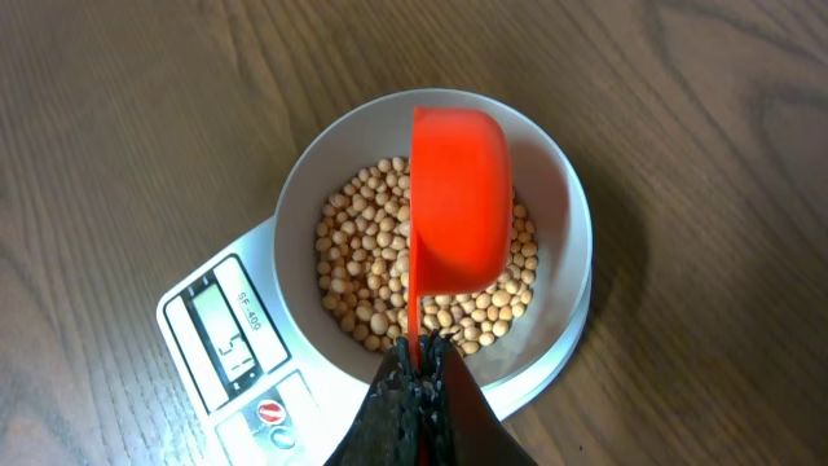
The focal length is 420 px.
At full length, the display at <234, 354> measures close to 0.051 m.
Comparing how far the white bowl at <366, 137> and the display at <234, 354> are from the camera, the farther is the display.
